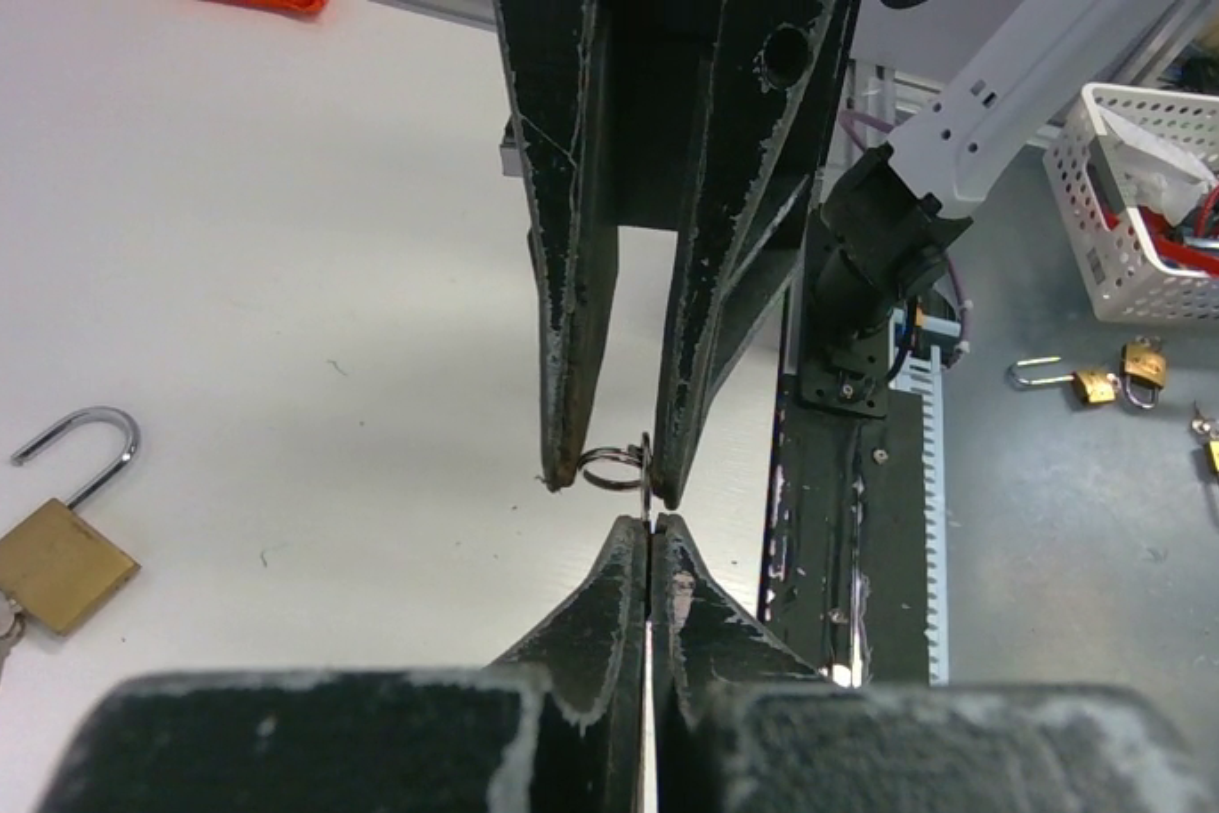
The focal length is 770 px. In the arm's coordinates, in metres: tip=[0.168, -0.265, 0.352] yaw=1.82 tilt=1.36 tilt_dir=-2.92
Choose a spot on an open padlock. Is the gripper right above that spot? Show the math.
Open padlock: pixel (56, 561)
Going straight down, the gripper lands at: (573, 724)
Gap right in the image ≈ -0.293 m
Gap up in the image ≈ 0.080 m
Image right, in the arm's axes = (cos(yaw), sin(yaw)) = (cos(1.82), sin(1.82)) = (-0.247, 0.969)
Image up, in the arm's axes = (-sin(yaw), cos(yaw)) = (-0.969, -0.247)
Move = gap right · image right + gap up · image up = -0.293 · (-0.247, 0.969) + 0.080 · (-0.969, -0.247) = (-0.005, -0.304) m
Target = tip + move = (0.168, -0.265) + (-0.005, -0.304) = (0.163, -0.569) m
Distance to move = √((-0.005)² + (-0.304)²) = 0.304 m
Lined up (within 0.02 m)? 0.304 ≥ 0.02, so no
